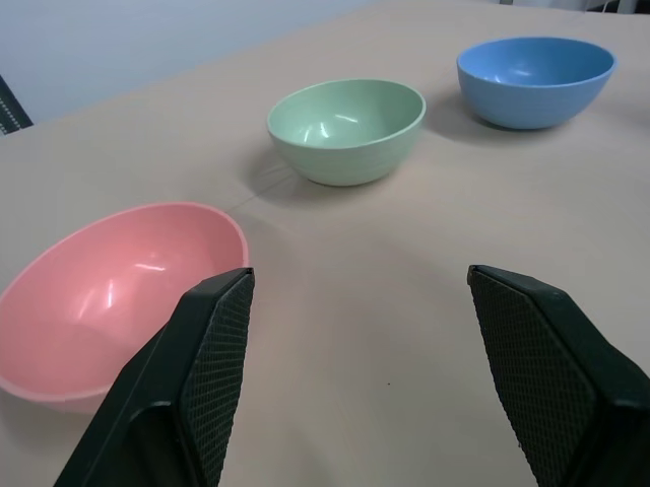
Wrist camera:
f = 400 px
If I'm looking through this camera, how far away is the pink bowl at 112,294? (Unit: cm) 25.8 centimeters
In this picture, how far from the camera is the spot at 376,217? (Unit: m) 0.300 meters
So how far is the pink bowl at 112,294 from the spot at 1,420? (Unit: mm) 85 millimeters
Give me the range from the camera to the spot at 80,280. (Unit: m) 0.251 meters
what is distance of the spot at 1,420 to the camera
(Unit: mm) 211 millimeters
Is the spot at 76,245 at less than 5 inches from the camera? No
